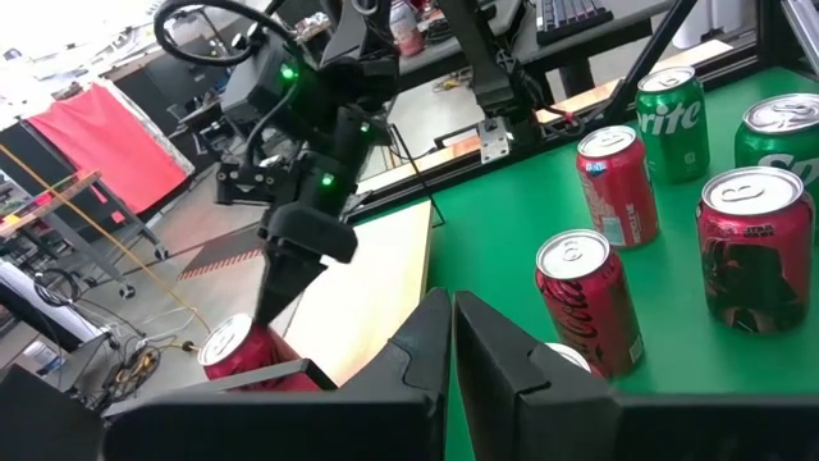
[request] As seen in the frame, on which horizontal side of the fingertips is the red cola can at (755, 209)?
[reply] right
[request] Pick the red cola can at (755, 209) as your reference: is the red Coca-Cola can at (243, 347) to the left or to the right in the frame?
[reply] left
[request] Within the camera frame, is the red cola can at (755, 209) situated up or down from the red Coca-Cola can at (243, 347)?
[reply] up
